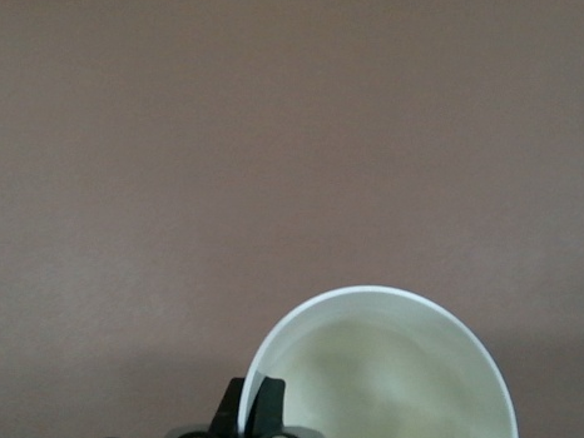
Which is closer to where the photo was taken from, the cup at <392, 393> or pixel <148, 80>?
the cup at <392, 393>

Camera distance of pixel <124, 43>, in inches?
13.8 inches

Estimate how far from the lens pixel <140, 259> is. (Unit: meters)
0.319 meters

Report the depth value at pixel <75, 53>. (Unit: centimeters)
34.8 centimeters

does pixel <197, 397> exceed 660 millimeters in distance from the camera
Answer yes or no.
no

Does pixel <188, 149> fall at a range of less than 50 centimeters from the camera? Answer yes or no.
yes

